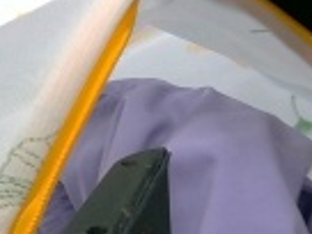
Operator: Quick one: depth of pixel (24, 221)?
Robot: About 14.6 cm.
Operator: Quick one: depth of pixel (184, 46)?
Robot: About 40.4 cm.
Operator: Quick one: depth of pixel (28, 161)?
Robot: About 14.9 cm.
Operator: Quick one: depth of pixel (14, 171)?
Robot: About 14.9 cm.
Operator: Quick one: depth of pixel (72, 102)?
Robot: About 15.1 cm.
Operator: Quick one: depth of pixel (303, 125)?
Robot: About 31.3 cm.
